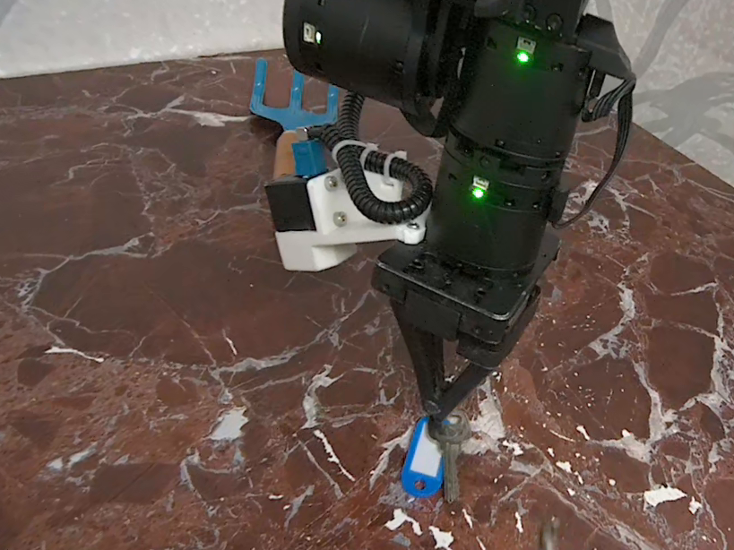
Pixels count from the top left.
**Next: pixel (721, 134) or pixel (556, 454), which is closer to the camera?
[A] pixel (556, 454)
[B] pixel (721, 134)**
A

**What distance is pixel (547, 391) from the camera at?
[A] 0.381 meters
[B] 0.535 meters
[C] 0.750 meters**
A

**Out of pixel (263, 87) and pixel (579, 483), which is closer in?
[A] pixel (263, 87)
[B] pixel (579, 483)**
B

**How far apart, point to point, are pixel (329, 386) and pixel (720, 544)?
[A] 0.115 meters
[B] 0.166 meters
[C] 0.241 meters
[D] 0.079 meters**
C

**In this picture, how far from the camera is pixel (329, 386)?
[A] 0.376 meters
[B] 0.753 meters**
A

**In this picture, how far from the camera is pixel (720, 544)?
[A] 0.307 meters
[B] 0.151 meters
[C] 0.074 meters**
A

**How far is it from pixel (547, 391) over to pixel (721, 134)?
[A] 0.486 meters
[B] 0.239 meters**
A

